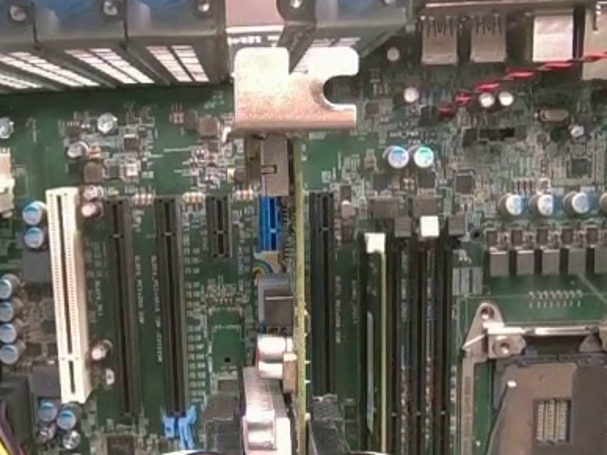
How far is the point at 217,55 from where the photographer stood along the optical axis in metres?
0.168

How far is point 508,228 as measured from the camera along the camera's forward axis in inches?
10.17

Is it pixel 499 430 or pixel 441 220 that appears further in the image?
pixel 499 430

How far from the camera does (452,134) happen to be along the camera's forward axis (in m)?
0.252

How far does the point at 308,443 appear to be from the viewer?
13.2 cm

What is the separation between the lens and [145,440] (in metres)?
0.255

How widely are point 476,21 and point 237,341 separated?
0.153 meters

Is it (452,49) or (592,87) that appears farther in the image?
(592,87)

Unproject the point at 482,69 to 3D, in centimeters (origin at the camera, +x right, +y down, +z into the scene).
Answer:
(6.8, -6.1, 24.6)

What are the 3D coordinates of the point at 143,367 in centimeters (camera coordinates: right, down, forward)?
(-6.7, 5.8, 25.1)

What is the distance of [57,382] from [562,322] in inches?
8.24

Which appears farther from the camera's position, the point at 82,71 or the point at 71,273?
the point at 71,273

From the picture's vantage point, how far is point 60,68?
0.174 metres

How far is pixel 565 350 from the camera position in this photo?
26.5cm

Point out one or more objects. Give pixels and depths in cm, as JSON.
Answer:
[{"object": "motherboard", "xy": [160, 159], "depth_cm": 24.2}]

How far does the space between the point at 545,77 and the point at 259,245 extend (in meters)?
0.128

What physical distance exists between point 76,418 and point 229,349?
7.0 centimetres

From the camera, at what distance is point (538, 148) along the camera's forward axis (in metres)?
0.256
